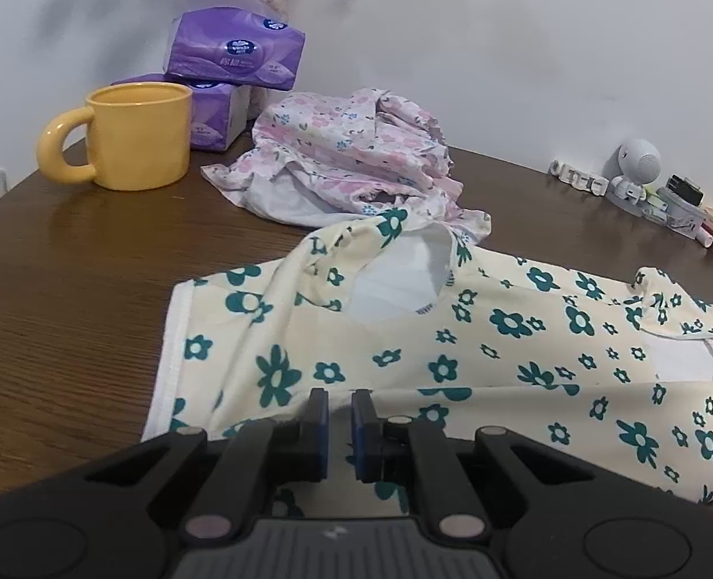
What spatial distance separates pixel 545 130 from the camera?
2.118ft

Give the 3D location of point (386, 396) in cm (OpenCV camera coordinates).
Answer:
(1.3, 4.4, 17.4)

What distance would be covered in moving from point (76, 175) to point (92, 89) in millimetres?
415

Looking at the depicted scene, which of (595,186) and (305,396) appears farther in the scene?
(595,186)

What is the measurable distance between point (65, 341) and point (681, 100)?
959mm

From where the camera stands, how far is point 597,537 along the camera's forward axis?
5.1 centimetres

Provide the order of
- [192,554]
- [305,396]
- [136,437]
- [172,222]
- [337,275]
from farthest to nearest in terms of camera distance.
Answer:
[172,222]
[337,275]
[305,396]
[136,437]
[192,554]

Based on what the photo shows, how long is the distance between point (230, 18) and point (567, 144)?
574 millimetres

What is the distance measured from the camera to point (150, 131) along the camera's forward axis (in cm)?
30.0

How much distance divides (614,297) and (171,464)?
0.381m

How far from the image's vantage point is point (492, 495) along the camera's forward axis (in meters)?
0.080

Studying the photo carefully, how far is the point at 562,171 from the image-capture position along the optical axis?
2.158 ft

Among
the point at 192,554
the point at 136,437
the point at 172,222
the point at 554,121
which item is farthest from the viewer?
the point at 554,121

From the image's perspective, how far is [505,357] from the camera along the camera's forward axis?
0.227 meters

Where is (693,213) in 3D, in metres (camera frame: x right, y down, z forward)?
(0.659, -0.150, 0.644)

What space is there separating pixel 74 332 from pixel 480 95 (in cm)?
63.8

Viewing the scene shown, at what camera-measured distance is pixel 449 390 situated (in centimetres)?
18.7

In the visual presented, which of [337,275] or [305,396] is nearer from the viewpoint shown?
[305,396]

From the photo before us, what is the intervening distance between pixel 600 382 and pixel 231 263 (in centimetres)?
24.9

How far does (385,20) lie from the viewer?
1.790 ft

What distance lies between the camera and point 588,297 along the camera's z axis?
1.061 feet

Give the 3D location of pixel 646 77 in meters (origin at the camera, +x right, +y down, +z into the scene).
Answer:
(0.524, -0.380, 0.576)

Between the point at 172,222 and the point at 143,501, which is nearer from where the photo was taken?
the point at 143,501
